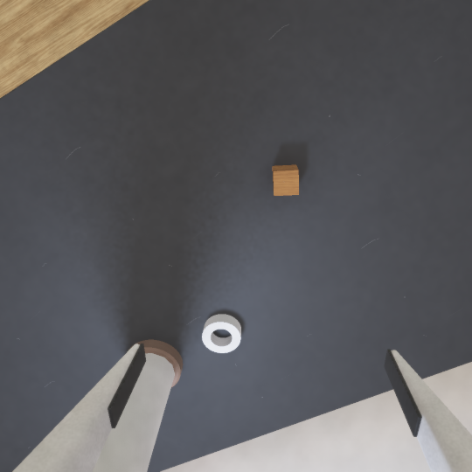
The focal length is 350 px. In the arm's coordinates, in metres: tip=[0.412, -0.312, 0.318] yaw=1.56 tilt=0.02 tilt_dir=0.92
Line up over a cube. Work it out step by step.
Cube: at (285, 180)
Spot straight below the gripper: (262, 174)
Offset right in the image: about 0.026 m
Offset up in the image: about 0.000 m
Image right, in the arm's axes = (cos(yaw), sin(yaw)) = (cos(1.56), sin(1.56)) = (0.011, 1.000)
Image up, in the arm's axes = (-sin(yaw), cos(yaw)) = (-1.000, 0.011)
Move = offset right * image right + offset up * image up = 0.026 * (0.011, 1.000) + 0.000 * (-1.000, 0.011) = (0.000, 0.026) m
Goal = tip + move = (0.412, -0.312) + (0.000, 0.026) = (0.412, -0.286) m
Length of the move = sqrt(0.000^2 + 0.026^2) = 0.026 m
Lined up already (within 0.02 m)? 0.026 >= 0.02, so no
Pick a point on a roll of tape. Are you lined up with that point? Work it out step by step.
Roll of tape: at (218, 341)
Spot straight below the gripper: (262, 174)
Offset right in the image: about -0.064 m
Offset up in the image: about -0.252 m
Image right, in the arm's axes = (cos(yaw), sin(yaw)) = (cos(1.56), sin(1.56)) = (0.011, 1.000)
Image up, in the arm's axes = (-sin(yaw), cos(yaw)) = (-1.000, 0.011)
Move = offset right * image right + offset up * image up = -0.064 * (0.011, 1.000) + (-0.252) * (-1.000, 0.011) = (0.251, -0.067) m
Goal = tip + move = (0.412, -0.312) + (0.251, -0.067) = (0.663, -0.379) m
Length of the move = sqrt(0.251^2 + (-0.067)^2) = 0.260 m
Lined up (within 0.02 m)? 0.260 >= 0.02, so no
